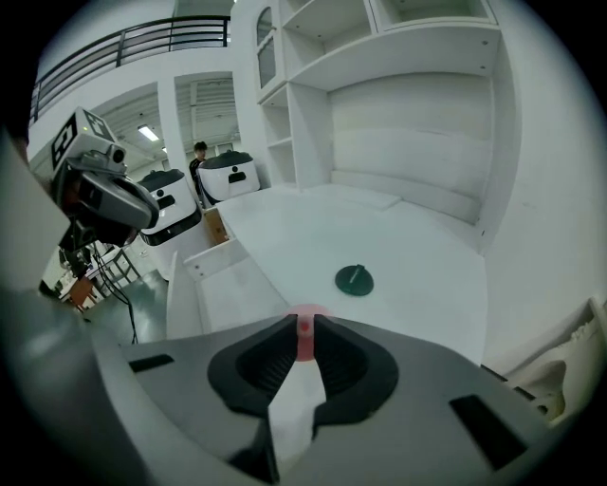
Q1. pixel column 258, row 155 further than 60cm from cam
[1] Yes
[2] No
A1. 1

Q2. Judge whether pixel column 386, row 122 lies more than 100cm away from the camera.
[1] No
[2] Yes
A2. 1

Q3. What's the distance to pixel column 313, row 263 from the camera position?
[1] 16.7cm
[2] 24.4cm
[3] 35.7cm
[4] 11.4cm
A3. 2

